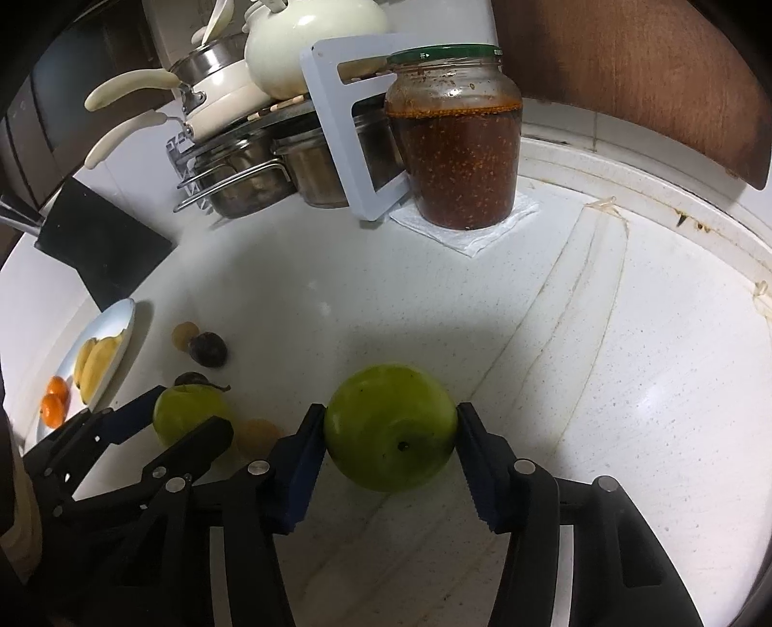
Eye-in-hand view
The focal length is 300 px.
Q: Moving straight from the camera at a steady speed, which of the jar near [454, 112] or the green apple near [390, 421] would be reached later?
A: the jar
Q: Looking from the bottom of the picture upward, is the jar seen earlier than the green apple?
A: no
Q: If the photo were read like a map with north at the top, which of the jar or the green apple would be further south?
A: the green apple
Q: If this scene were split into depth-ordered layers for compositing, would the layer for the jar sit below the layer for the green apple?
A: yes
